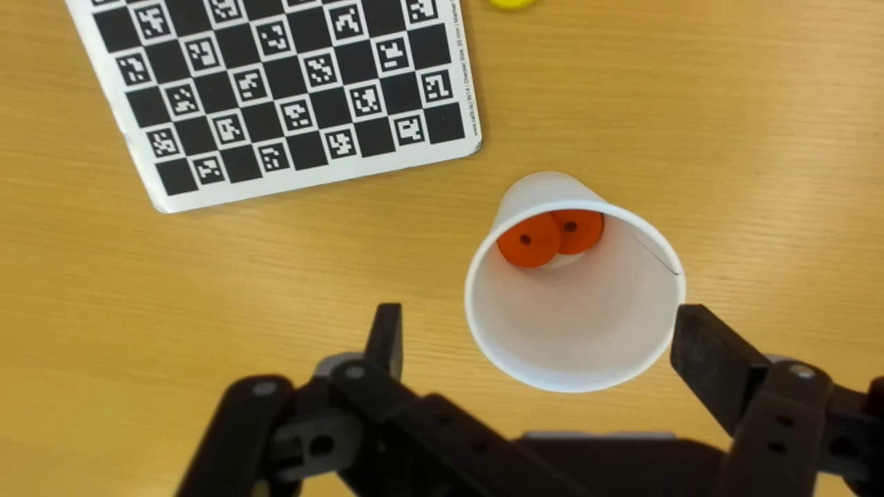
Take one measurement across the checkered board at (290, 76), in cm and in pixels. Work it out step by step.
Real span ~ 19.9 cm
Edge pixels: (111, 107), (465, 47)
Span in the image = sqrt((465 - 111)**2 + (107 - 47)**2) = 359 px
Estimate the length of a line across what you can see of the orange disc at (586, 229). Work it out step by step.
Real span ~ 2.4 cm
Edge pixels: (561, 233), (603, 227)
Span in the image = sqrt((603 - 561)**2 + (233 - 227)**2) = 42 px
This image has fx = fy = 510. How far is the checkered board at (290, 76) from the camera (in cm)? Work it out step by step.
Distance = focal length * real span / span in the image = 510 * 19.9 / 359 = 28.3 cm
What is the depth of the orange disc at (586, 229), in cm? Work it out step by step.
Distance = focal length * real span / span in the image = 510 * 2.4 / 42 = 29.1 cm
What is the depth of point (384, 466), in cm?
9.9
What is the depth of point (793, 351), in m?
0.324
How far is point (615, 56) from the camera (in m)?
0.268
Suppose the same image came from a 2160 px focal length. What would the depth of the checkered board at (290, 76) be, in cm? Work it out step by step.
Distance = focal length * real span / span in the image = 2160 * 19.9 / 359 = 119.7 cm
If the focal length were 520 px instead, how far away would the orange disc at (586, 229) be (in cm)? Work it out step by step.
Distance = focal length * real span / span in the image = 520 * 2.4 / 42 = 29.7 cm
